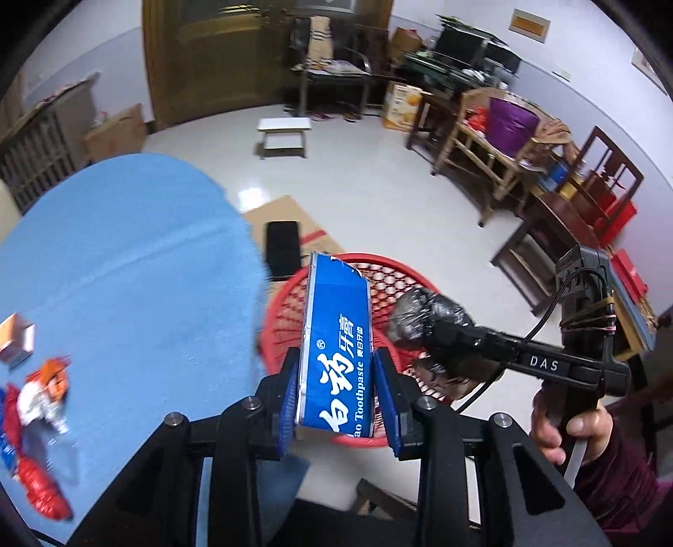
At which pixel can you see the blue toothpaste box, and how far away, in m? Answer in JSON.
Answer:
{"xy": [337, 349], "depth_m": 0.108}

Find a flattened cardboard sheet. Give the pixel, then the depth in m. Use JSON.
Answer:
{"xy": [291, 215], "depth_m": 0.540}

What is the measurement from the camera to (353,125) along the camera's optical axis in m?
1.82

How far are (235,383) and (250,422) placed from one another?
144mm

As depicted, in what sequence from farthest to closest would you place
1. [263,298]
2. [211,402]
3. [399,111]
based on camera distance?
1. [399,111]
2. [263,298]
3. [211,402]

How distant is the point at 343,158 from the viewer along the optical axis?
58.48 inches

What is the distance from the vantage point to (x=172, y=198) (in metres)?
0.30

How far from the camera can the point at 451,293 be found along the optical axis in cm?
103.1

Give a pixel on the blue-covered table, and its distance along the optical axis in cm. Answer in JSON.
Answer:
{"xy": [126, 261], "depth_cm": 23.8}

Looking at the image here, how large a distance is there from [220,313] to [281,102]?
261.7 centimetres

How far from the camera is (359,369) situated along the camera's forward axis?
107 millimetres

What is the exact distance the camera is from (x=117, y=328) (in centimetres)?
19.5

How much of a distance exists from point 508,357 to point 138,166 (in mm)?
611

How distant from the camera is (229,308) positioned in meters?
0.23

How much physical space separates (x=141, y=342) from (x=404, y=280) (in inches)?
12.96

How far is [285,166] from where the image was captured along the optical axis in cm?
136.2

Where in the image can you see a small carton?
[17,337]

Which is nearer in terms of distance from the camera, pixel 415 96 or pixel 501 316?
pixel 501 316

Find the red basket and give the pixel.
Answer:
(404, 286)

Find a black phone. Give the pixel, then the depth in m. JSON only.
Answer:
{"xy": [283, 248], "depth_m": 0.483}

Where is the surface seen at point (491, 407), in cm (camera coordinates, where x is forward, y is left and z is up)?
(76.7, -58.4, -44.4)

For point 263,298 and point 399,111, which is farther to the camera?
point 399,111

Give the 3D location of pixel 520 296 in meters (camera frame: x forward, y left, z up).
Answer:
(1.085, -0.955, -0.041)
